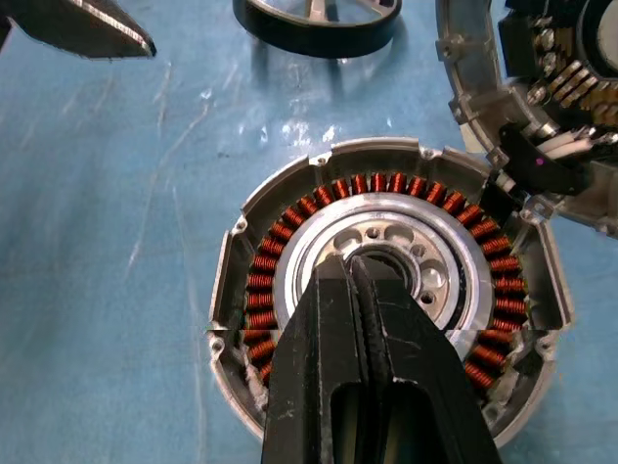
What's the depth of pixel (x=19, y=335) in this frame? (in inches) Roughly 5.7 inches from the viewpoint.
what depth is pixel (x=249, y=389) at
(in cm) About 10.3 centimetres.
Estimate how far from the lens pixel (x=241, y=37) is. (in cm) Its depth is about 21.7 centimetres.
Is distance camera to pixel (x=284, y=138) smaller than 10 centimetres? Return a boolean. False
